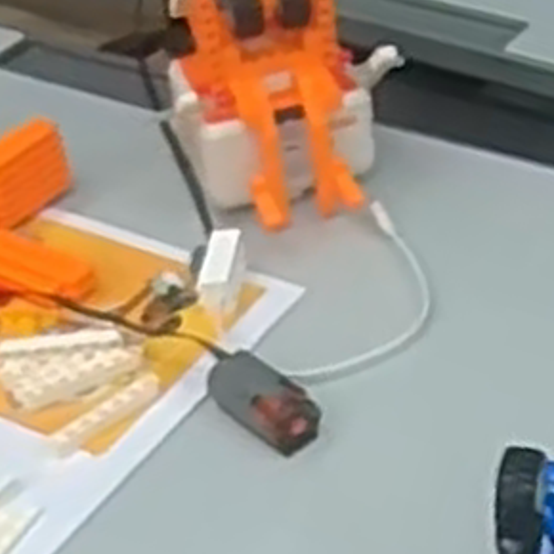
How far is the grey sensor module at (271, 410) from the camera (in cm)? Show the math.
Opposite edges: (213, 365), (315, 438)
Physical span ~ 5.2 cm
Apparent span = sqrt((315 - 213)**2 + (438 - 365)**2) = 125 px
Focal length ~ 1450 px
Depth = focal length * physical span / apparent span = 1450 * 5.2 / 125 = 60.3 cm
